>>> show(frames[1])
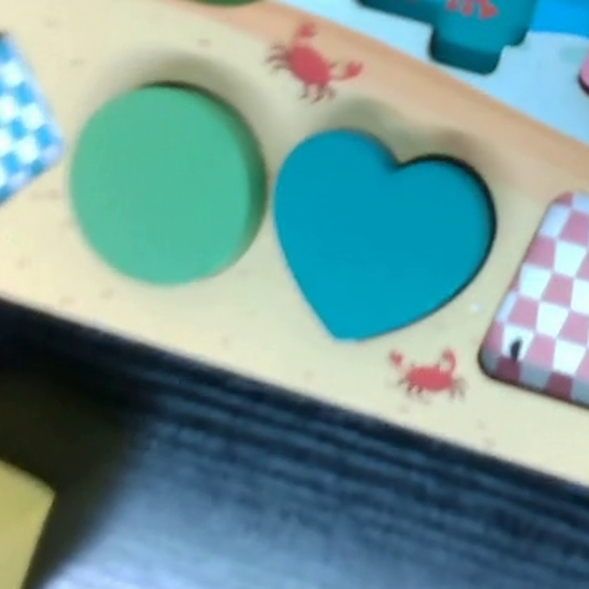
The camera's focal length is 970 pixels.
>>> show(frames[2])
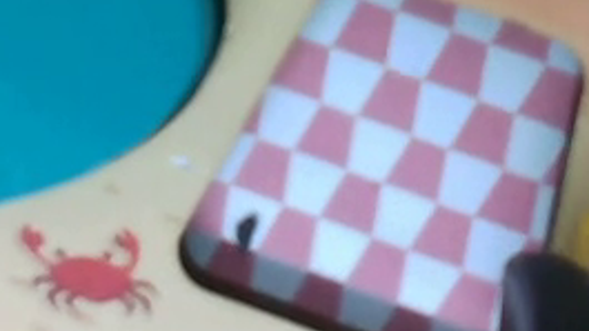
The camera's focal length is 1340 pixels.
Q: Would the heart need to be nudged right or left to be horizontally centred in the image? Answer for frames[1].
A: left
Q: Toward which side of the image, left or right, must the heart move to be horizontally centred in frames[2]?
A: right
